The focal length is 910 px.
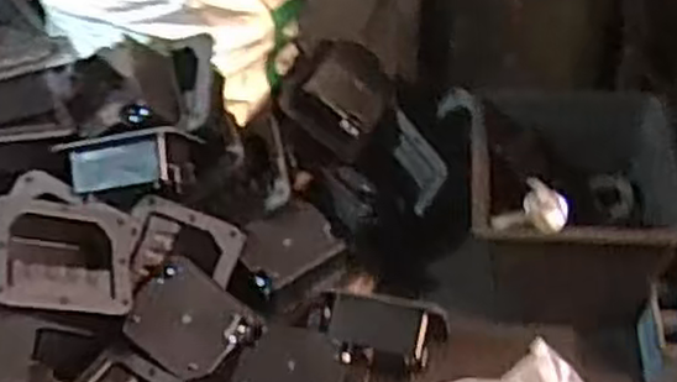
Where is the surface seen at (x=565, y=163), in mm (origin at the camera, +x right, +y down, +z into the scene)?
(291, -35, 1152)

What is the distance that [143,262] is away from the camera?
1.065 m

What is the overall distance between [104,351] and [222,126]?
29.4 cm

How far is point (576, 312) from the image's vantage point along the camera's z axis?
114.8cm

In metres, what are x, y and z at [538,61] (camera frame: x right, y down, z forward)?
(0.273, -0.178, 1.225)

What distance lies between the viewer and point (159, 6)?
1147 mm

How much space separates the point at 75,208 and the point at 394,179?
1.409 ft

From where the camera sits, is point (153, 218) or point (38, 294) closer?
point (38, 294)

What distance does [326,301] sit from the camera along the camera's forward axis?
3.629 feet

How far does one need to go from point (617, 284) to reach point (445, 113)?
1.125 feet

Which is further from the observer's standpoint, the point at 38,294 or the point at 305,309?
the point at 305,309

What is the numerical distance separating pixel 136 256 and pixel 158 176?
0.102 metres

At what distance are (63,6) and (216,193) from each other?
327 millimetres

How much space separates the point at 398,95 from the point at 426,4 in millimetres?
166

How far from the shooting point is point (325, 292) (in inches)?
43.46

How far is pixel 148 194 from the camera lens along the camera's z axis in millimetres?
1092

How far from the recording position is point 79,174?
1070 mm

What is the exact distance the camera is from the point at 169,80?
1.089 metres

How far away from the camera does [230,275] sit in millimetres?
1096

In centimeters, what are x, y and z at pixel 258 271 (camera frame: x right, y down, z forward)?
(-9.4, 9.4, 109.0)
